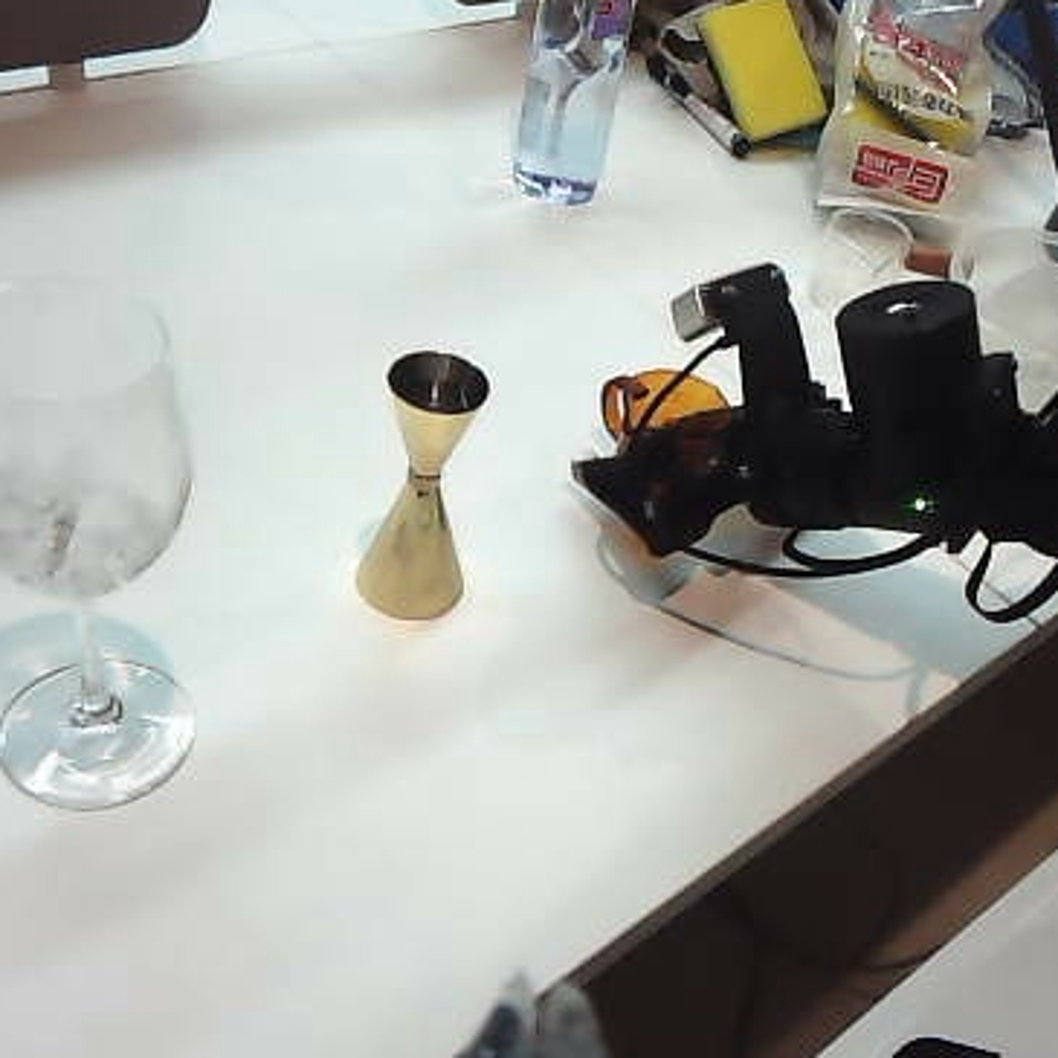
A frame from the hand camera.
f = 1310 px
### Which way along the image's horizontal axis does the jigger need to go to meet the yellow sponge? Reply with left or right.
right

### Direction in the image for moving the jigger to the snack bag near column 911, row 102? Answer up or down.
up

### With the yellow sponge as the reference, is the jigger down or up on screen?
down

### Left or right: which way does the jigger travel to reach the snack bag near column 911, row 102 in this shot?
right

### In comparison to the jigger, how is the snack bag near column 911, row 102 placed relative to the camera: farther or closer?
farther

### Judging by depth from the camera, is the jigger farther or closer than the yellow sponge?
closer

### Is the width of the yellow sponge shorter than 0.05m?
no

